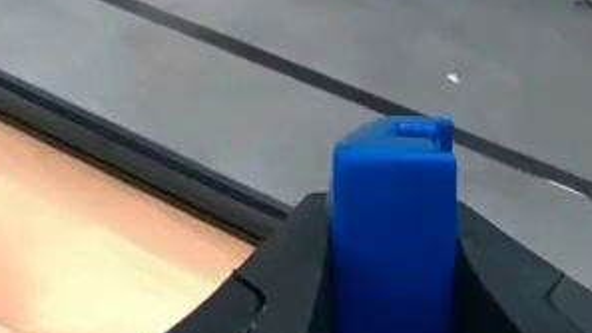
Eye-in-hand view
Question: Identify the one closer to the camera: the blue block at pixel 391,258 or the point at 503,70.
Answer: the blue block at pixel 391,258

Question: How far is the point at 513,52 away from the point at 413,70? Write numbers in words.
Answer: forty-four centimetres

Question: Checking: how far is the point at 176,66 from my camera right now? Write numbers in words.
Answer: one hundred eighty-four centimetres

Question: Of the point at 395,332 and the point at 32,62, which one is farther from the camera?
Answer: the point at 32,62

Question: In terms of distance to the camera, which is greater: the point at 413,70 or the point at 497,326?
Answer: the point at 413,70

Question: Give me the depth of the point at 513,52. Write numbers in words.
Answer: two hundred twenty-one centimetres

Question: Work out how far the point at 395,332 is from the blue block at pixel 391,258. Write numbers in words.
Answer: one centimetre

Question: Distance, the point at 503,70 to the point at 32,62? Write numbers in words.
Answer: one hundred forty-four centimetres

